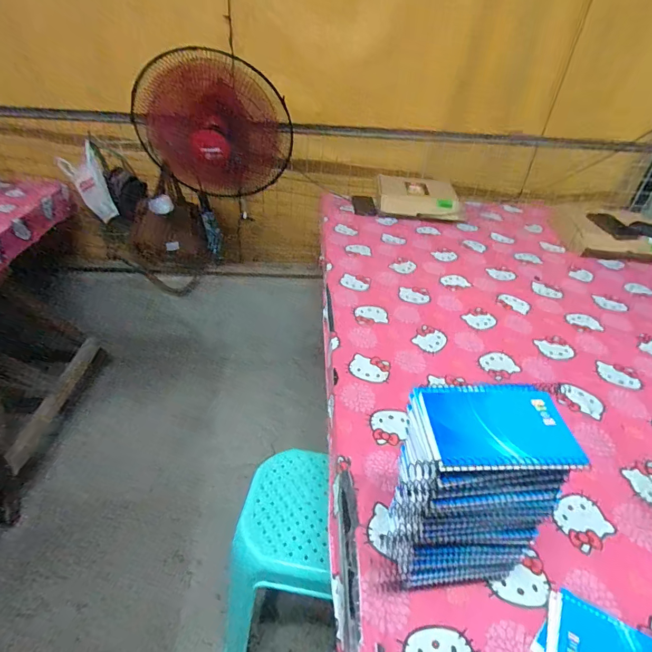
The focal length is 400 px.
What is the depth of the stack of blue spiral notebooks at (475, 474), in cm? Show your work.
Edge pixels: (398, 465), (589, 465)
Real span ≈ 21.5 cm
Apparent span = 589 - 398 = 191 px
Distance = focal length * real span / apparent span = 400 * 21.5 / 191 = 45.0 cm
